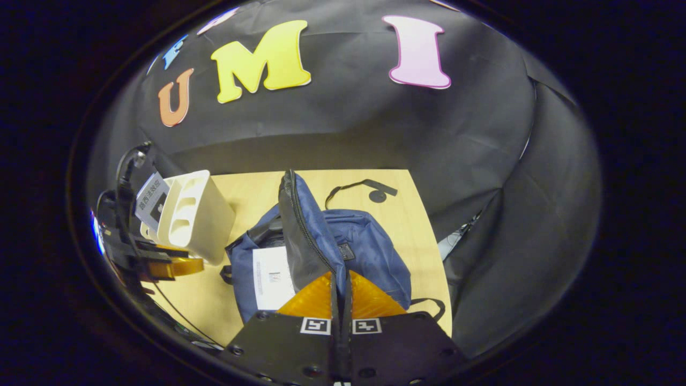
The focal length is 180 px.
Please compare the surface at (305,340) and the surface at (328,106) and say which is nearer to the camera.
surface at (305,340)
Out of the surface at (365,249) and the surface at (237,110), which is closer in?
surface at (365,249)
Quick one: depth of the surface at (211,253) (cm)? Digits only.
35.7
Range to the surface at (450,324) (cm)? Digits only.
25.9
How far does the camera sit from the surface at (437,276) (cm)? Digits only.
35.5
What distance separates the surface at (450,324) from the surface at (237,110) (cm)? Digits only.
92.7
